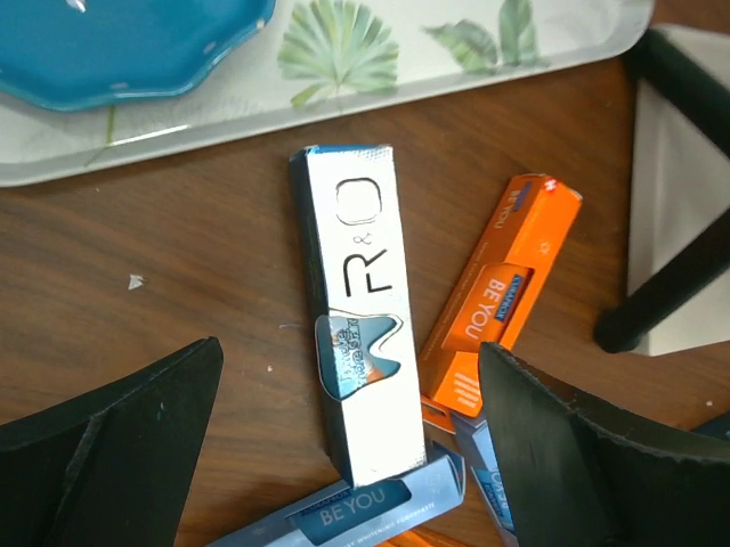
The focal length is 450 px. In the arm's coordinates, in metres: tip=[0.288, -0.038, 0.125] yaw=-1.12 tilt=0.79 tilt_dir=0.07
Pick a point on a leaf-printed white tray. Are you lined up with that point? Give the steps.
Leaf-printed white tray: pixel (327, 57)
Spot straight below the gripper: (283, 295)
Gap right in the image ≈ 0.025 m
Gap up in the image ≈ 0.132 m
Image right, in the arm's axes = (cos(yaw), sin(yaw)) = (cos(-1.12), sin(-1.12)) = (0.436, -0.900)
Image up, in the arm's axes = (-sin(yaw), cos(yaw)) = (0.900, 0.436)
Move = gap right · image right + gap up · image up = 0.025 · (0.436, -0.900) + 0.132 · (0.900, 0.436) = (0.130, 0.035) m
Target = tip + move = (0.288, -0.038) + (0.130, 0.035) = (0.418, -0.003) m
Distance to move = √(0.130² + 0.035²) = 0.135 m
Lined up (within 0.02 m)? 0.135 ≥ 0.02, so no
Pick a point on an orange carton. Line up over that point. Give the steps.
Orange carton: pixel (497, 290)
Spot straight below the gripper: (283, 295)
Gap right in the image ≈ 0.131 m
Gap up in the image ≈ 0.000 m
Image right, in the arm's axes = (cos(yaw), sin(yaw)) = (cos(-1.12), sin(-1.12)) = (0.436, -0.900)
Image up, in the arm's axes = (-sin(yaw), cos(yaw)) = (0.900, 0.436)
Move = gap right · image right + gap up · image up = 0.131 · (0.436, -0.900) + 0.000 · (0.900, 0.436) = (0.057, -0.118) m
Target = tip + move = (0.288, -0.038) + (0.057, -0.118) = (0.345, -0.156) m
Distance to move = √(0.057² + (-0.118)²) = 0.131 m
Lined up already (within 0.02 m)? 0.131 ≥ 0.02, so no
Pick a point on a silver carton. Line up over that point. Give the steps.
Silver carton: pixel (346, 196)
Spot straight below the gripper: (283, 295)
Gap right in the image ≈ 0.024 m
Gap up in the image ≈ 0.055 m
Image right, in the arm's axes = (cos(yaw), sin(yaw)) = (cos(-1.12), sin(-1.12)) = (0.436, -0.900)
Image up, in the arm's axes = (-sin(yaw), cos(yaw)) = (0.900, 0.436)
Move = gap right · image right + gap up · image up = 0.024 · (0.436, -0.900) + 0.055 · (0.900, 0.436) = (0.060, 0.002) m
Target = tip + move = (0.288, -0.038) + (0.060, 0.002) = (0.348, -0.036) m
Distance to move = √(0.060² + 0.002²) = 0.060 m
Lined up already (within 0.02 m)? 0.060 ≥ 0.02, so no
